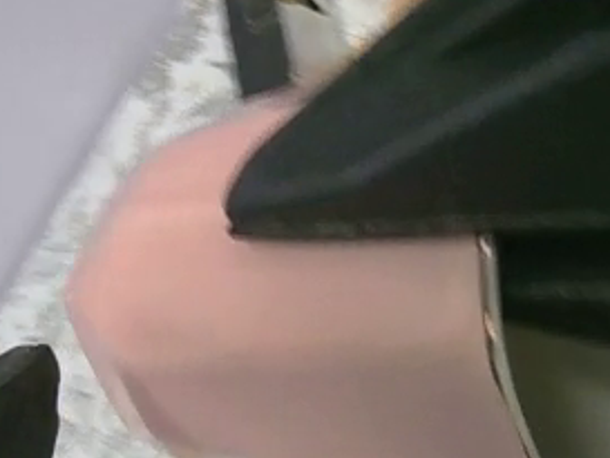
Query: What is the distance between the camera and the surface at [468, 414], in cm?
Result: about 11.1 cm
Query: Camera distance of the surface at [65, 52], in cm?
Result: about 62.3 cm
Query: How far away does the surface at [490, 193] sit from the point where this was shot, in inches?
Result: about 3.8 in
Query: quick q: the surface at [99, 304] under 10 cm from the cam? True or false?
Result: false
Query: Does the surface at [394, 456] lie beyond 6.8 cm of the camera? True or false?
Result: true
